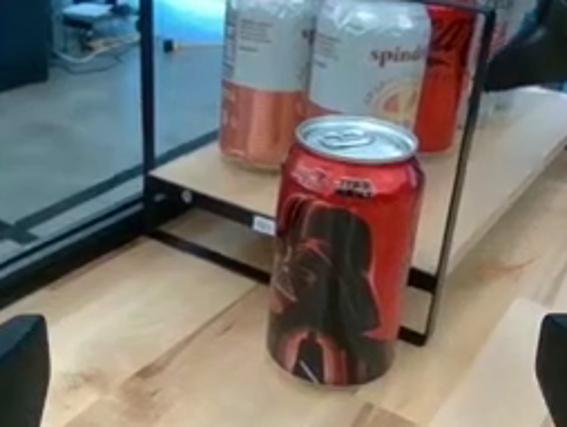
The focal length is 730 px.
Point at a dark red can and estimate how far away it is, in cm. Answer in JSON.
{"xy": [344, 249], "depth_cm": 30.6}
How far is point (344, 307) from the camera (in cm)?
32.2
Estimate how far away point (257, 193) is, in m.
0.44
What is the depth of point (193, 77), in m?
3.34
